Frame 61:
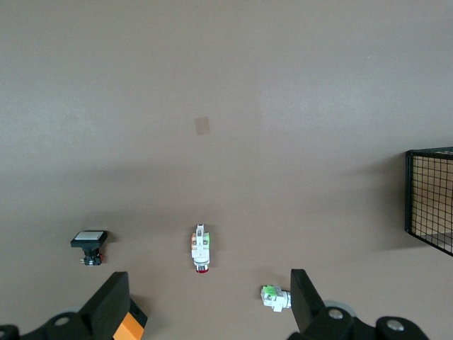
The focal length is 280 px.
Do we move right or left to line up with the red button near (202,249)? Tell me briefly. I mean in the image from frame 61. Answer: Going by the photo, left.
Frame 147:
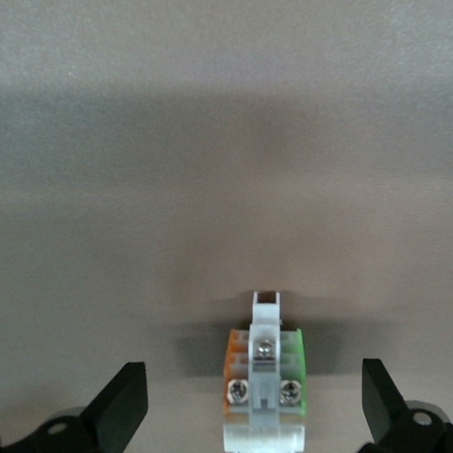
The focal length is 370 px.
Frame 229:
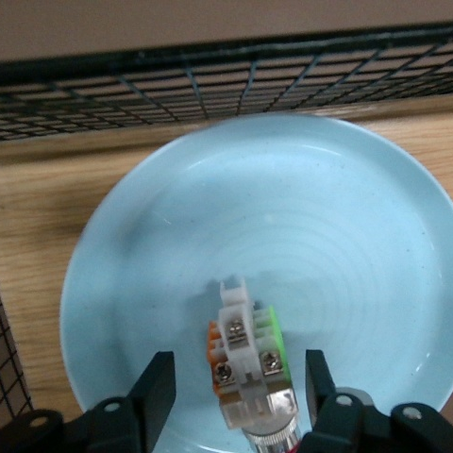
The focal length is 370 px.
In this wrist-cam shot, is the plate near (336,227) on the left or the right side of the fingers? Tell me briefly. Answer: My answer: right.
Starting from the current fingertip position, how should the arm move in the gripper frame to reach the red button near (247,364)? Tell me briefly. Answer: Head 0.4 centimetres right, 1.1 centimetres up and 1.9 centimetres back.
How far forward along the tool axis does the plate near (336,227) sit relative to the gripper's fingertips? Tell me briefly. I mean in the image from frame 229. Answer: Roughly 1.2 centimetres.
